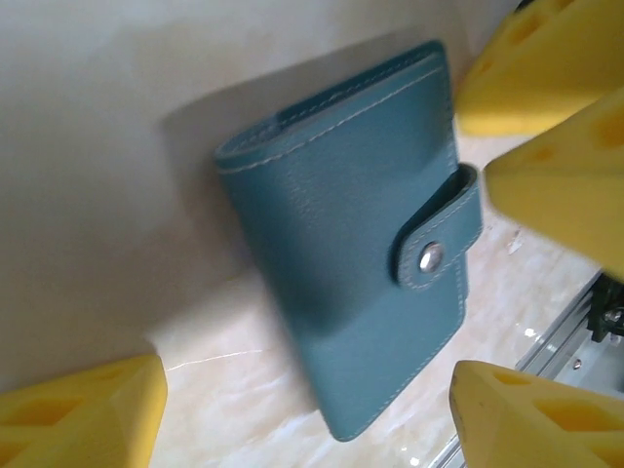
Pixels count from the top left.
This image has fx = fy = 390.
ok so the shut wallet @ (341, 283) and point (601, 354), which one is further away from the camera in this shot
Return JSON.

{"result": "point (601, 354)"}

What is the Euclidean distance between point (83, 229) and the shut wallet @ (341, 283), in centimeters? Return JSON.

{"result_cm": 6.0}

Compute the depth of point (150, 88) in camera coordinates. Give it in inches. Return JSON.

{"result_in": 3.0}

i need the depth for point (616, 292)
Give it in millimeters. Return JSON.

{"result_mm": 316}

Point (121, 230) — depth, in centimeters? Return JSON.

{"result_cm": 8.0}

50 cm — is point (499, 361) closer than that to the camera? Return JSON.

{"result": true}

